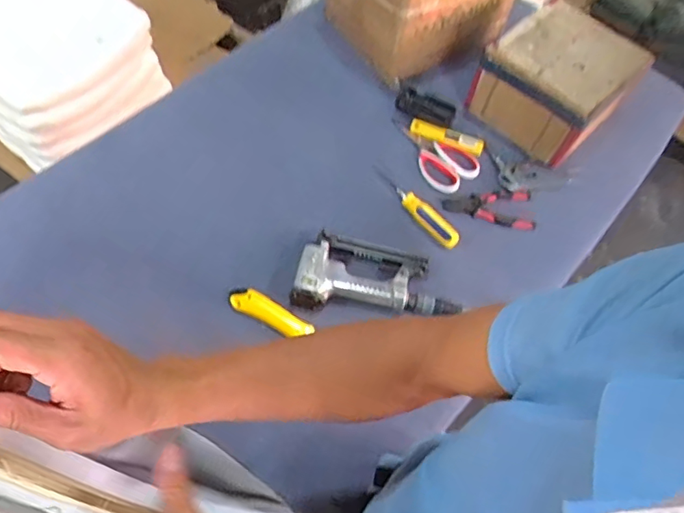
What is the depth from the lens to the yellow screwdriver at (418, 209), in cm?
84.2
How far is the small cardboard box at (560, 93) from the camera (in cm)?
86.5
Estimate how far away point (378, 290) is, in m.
0.761
